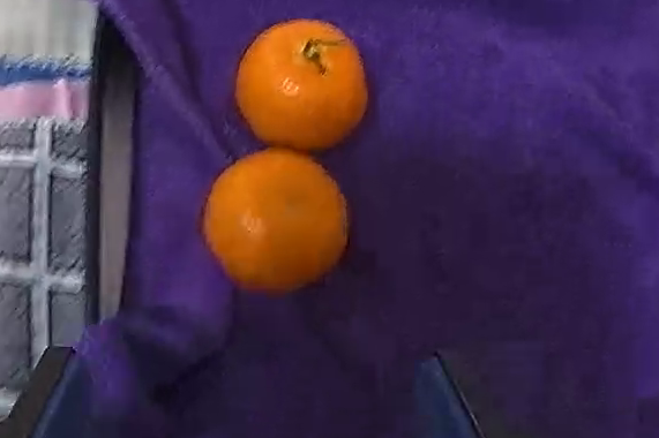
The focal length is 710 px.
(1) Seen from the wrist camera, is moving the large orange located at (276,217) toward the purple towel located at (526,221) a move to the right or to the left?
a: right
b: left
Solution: a
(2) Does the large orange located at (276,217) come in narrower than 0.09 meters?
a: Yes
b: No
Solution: a
